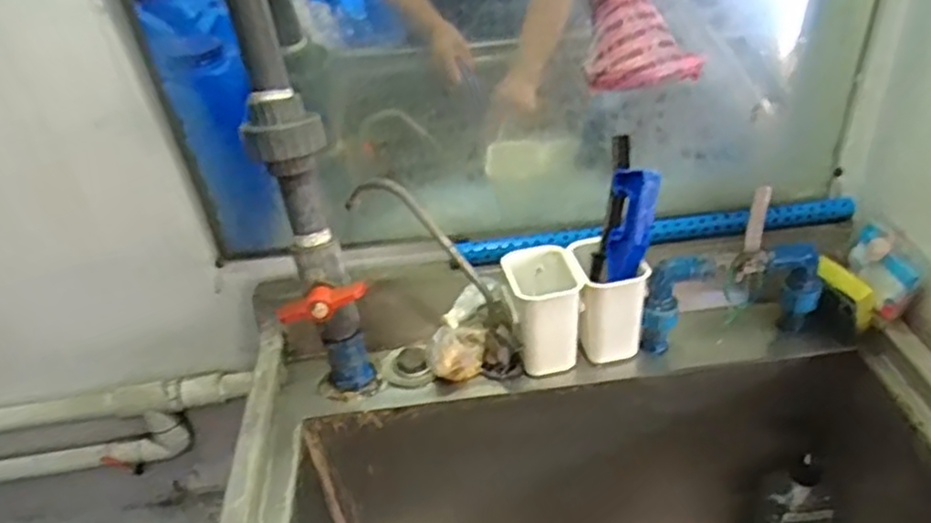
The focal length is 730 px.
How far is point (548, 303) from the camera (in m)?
0.750
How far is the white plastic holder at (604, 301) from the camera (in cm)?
80.3
